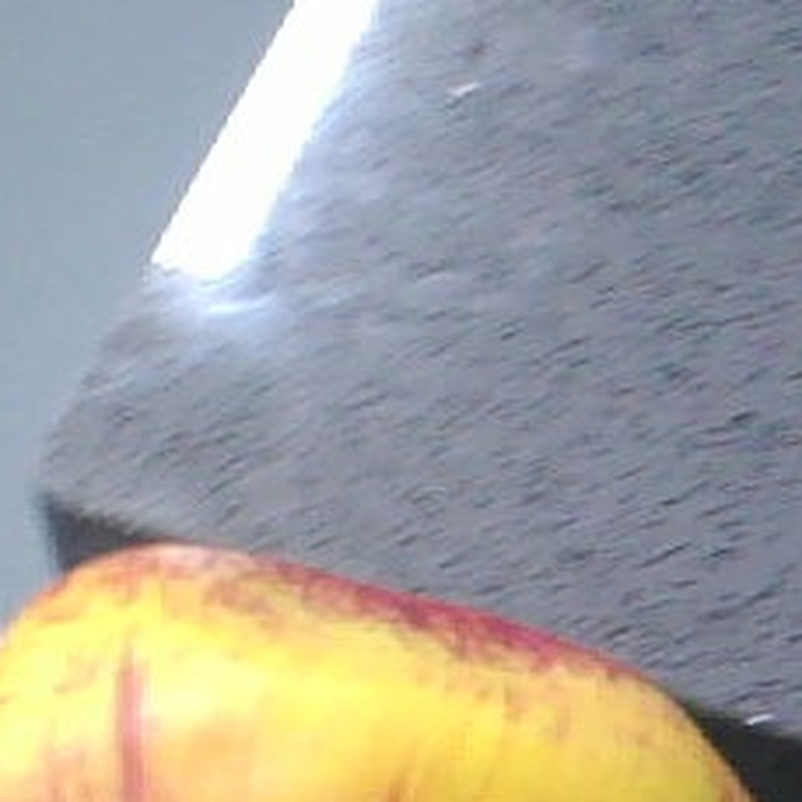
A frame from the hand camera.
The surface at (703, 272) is 0.0 inches above the countertop.
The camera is 11.9 inches above the countertop.
